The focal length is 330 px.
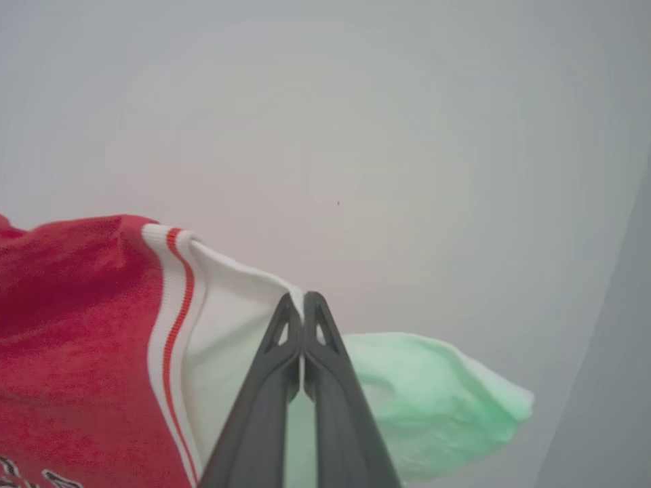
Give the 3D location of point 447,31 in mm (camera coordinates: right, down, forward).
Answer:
(98, -171, 286)

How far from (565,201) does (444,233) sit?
108mm

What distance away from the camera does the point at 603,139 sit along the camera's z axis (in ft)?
0.997

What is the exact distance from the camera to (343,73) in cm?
28.8

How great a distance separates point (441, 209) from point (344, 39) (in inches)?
6.43

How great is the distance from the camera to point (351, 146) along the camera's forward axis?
0.298m

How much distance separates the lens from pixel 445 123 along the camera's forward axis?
0.296 m

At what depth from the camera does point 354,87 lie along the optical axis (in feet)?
0.954

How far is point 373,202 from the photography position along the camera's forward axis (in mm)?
307

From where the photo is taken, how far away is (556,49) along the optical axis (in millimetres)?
288

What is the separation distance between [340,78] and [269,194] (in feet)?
0.370

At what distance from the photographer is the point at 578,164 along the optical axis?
0.306 m

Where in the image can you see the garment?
(35, 305)

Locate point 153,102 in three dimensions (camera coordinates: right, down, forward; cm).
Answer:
(-15.4, -12.8, 29.8)

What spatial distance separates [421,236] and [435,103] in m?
0.112
